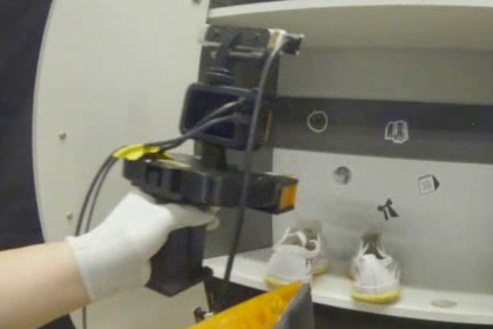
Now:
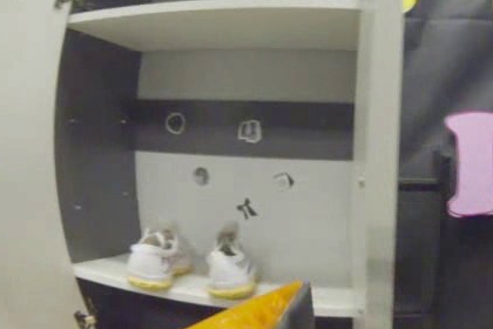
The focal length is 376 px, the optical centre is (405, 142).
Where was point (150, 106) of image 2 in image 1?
[291, 103]
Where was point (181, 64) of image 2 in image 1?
[323, 62]
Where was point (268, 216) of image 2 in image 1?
[411, 218]
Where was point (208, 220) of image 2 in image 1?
[350, 220]
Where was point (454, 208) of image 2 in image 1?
out of view
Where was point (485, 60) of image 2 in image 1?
out of view
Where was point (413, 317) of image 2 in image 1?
out of view
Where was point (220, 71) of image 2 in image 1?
[367, 70]
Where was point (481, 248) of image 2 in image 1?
out of view
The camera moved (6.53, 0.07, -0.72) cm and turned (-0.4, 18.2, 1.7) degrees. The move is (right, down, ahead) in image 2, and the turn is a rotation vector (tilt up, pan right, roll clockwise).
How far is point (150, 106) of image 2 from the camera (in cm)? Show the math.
In image 1: (291, 103)
Lens distortion: too large to triangulate
Depth ≈ 65.3 cm
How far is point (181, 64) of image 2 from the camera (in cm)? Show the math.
In image 1: (323, 62)
Lens distortion: too large to triangulate
Depth ≈ 66.4 cm
